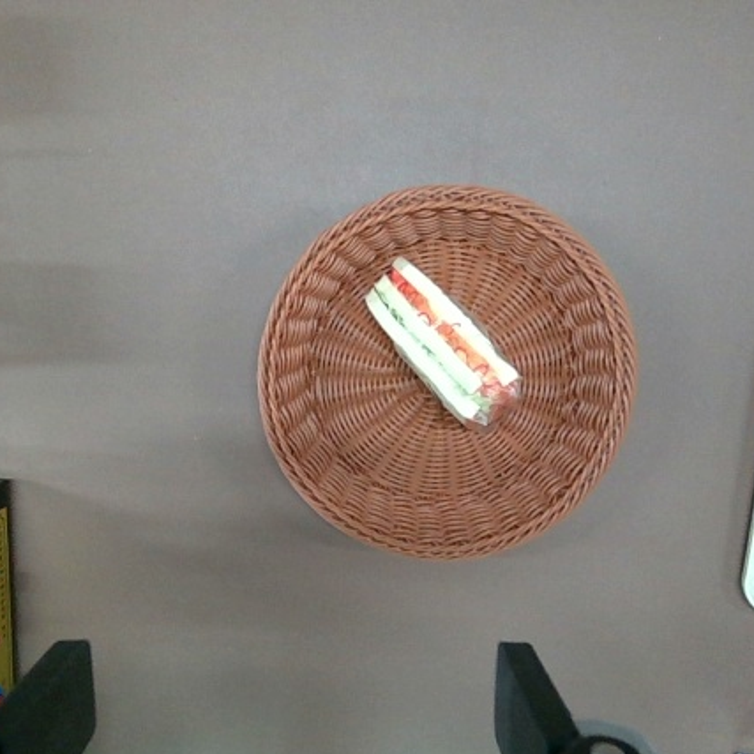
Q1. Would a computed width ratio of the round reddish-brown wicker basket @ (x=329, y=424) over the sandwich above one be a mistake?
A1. no

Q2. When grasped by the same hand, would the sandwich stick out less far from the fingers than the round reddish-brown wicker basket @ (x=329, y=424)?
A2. yes

